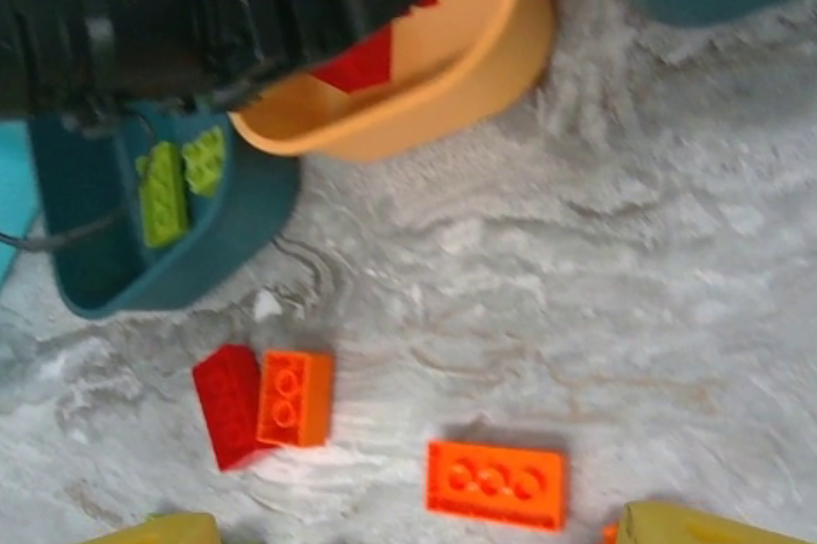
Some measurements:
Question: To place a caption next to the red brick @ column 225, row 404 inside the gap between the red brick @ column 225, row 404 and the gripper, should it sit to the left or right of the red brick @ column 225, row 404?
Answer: right

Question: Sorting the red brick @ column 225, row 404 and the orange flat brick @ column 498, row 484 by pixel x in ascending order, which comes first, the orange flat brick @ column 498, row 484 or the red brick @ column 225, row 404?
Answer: the red brick

